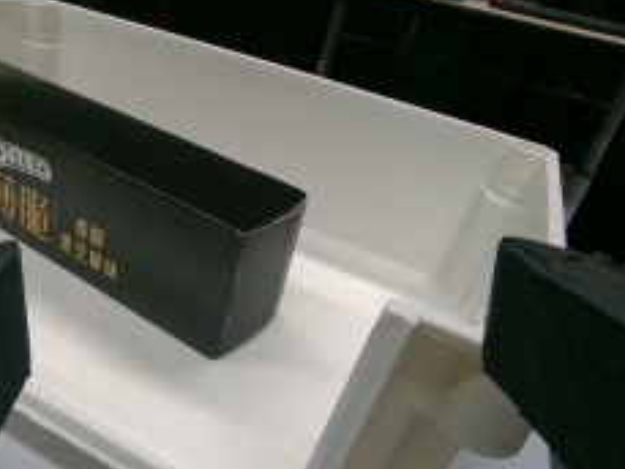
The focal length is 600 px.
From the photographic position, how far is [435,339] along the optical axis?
0.405 ft

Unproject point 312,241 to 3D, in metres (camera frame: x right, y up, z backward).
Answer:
(-0.001, -0.004, -0.323)

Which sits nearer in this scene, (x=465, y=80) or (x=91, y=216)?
(x=91, y=216)

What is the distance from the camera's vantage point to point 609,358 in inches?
2.98

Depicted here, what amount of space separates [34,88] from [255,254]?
5.65 inches

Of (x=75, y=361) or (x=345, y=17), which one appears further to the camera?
(x=345, y=17)

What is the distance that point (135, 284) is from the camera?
0.719 ft

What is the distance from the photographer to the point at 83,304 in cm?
22.3

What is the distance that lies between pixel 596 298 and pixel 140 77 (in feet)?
0.996

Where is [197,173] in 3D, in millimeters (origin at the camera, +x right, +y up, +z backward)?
(-43, 23, -218)

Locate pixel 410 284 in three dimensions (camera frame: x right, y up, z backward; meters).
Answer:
(0.048, -0.025, -0.312)

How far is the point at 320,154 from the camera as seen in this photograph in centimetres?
31.7

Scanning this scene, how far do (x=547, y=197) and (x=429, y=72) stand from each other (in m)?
2.028

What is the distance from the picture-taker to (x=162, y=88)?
33.1 centimetres

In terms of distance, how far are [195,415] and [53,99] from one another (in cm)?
15.6

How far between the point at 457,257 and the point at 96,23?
23.9cm

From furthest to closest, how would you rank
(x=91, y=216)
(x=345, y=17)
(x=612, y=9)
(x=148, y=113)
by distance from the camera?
1. (x=345, y=17)
2. (x=612, y=9)
3. (x=148, y=113)
4. (x=91, y=216)

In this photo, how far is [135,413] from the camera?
0.184m

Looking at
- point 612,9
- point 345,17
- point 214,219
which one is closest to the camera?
point 214,219

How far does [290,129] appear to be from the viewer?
0.317 meters

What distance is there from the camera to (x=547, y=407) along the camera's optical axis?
86 mm

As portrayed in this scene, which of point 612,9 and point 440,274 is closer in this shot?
point 440,274

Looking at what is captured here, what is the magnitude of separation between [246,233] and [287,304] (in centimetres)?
8.2
